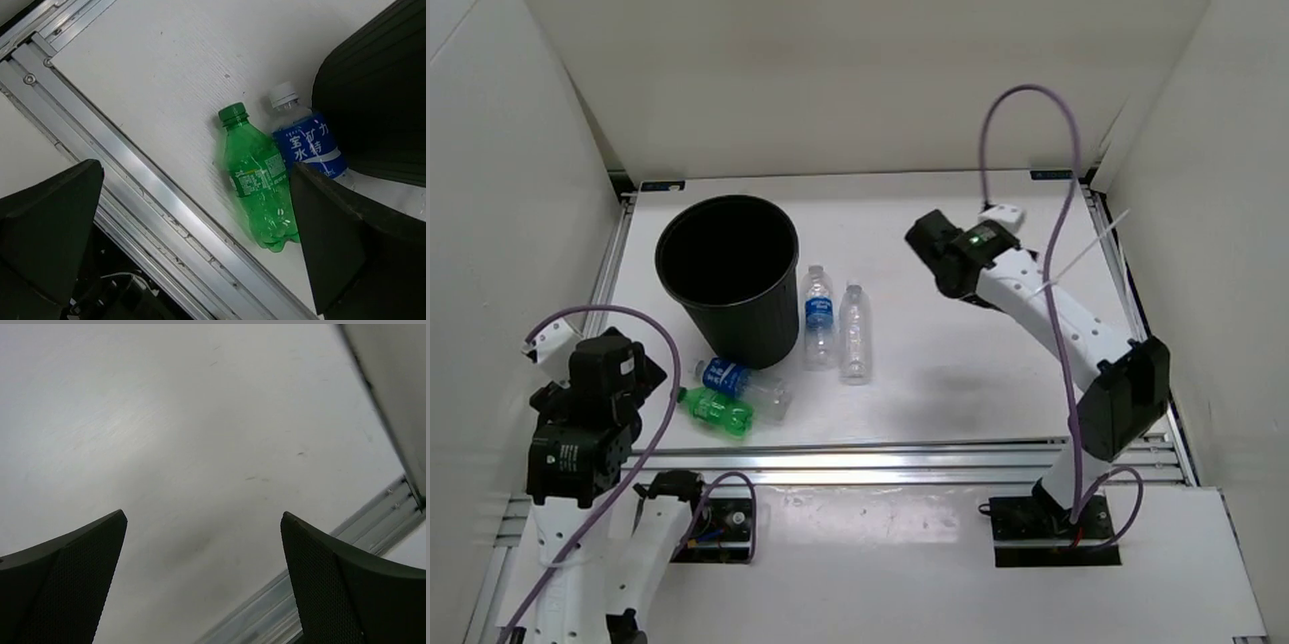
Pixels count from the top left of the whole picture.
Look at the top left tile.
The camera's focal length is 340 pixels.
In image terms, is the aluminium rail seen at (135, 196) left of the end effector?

yes

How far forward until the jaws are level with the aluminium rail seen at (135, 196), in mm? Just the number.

102

